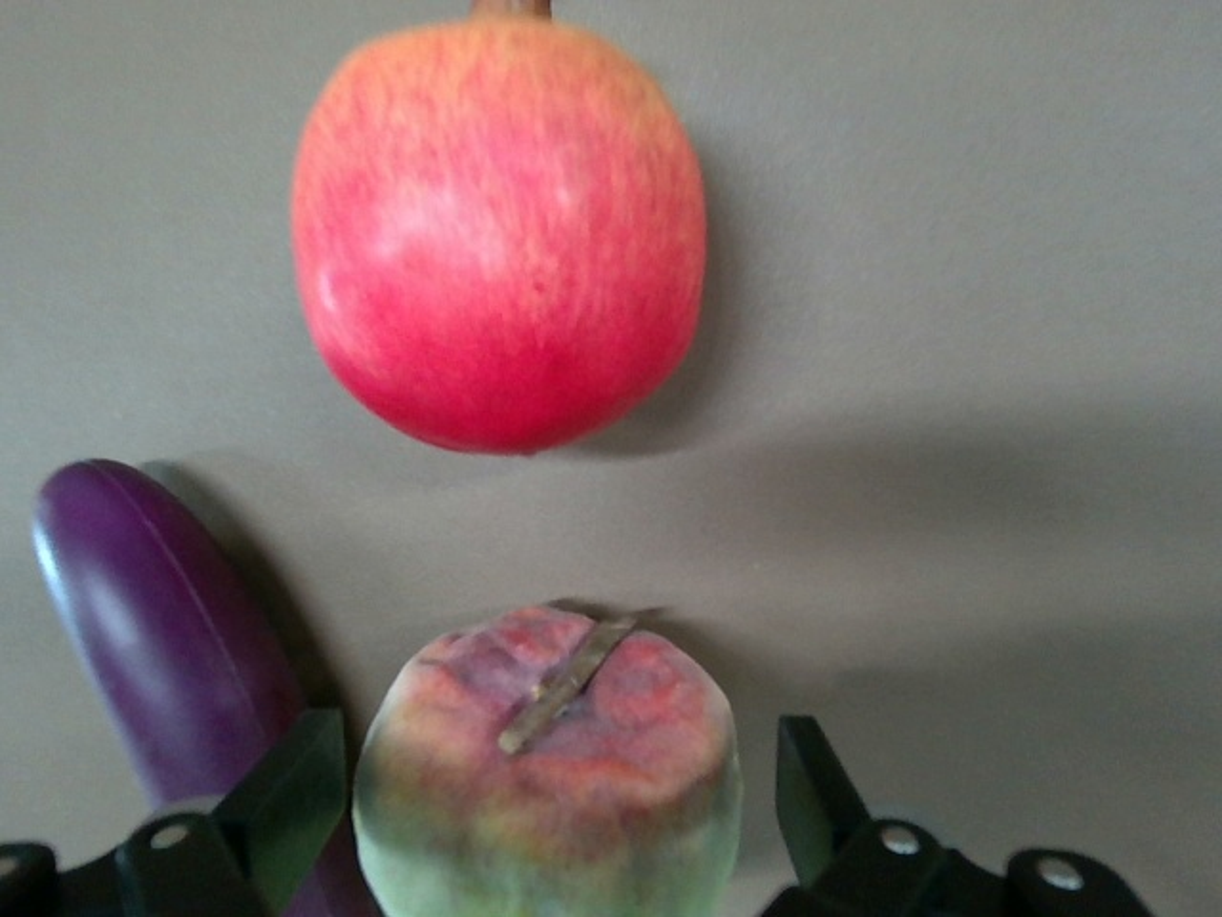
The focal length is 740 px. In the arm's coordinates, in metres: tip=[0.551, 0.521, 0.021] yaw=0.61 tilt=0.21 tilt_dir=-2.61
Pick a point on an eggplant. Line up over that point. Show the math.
Eggplant: pixel (161, 631)
Spot straight below the gripper: (567, 730)
Gap right in the image ≈ -0.098 m
Gap up in the image ≈ 0.019 m
Image right, in the arm's axes = (cos(yaw), sin(yaw)) = (cos(0.61), sin(0.61)) = (0.820, 0.573)
Image up, in the arm's axes = (-sin(yaw), cos(yaw)) = (-0.573, 0.820)
Move = gap right × image right + gap up × image up = -0.098 × (0.820, 0.573) + 0.019 × (-0.573, 0.820) = (-0.091, -0.041) m
Goal = tip + move = (0.551, 0.521) + (-0.091, -0.041) = (0.460, 0.480) m
Distance to move = √((-0.091)² + (-0.041)²) = 0.100 m
Lined up to begin with (within 0.02 m)? 0.100 ≥ 0.02, so no
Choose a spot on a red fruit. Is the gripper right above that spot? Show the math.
Red fruit: pixel (501, 230)
Spot straight below the gripper: (567, 730)
Gap right in the image ≈ 0.005 m (as if seen from straight overhead; perspective puts the point's pixel left of the landing spot)
Gap up in the image ≈ 0.099 m
Image right, in the arm's axes = (cos(yaw), sin(yaw)) = (cos(0.61), sin(0.61)) = (0.820, 0.573)
Image up, in the arm's axes = (-sin(yaw), cos(yaw)) = (-0.573, 0.820)
Move = gap right × image right + gap up × image up = 0.005 × (0.820, 0.573) + 0.099 × (-0.573, 0.820) = (-0.053, 0.084) m
Goal = tip + move = (0.551, 0.521) + (-0.053, 0.084) = (0.498, 0.605) m
Distance to move = √((-0.053)² + 0.084²) = 0.099 m
Lined up (within 0.02 m)? 0.099 ≥ 0.02, so no
